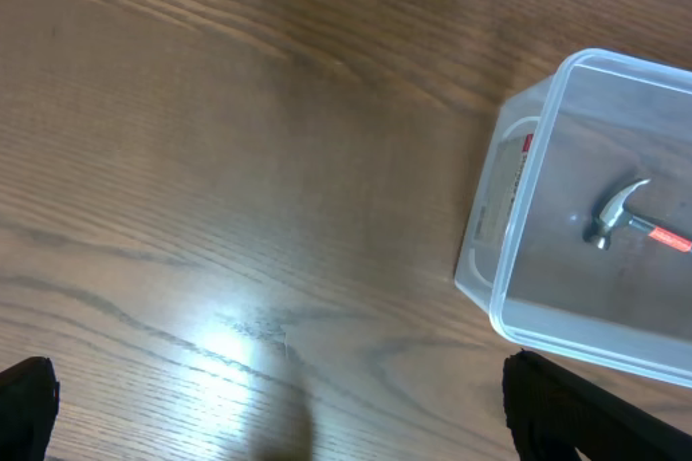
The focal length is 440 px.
(1) Is the container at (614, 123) less than 60 cm from where the fingers end?
[1] No
[2] Yes
Solution: [2] Yes
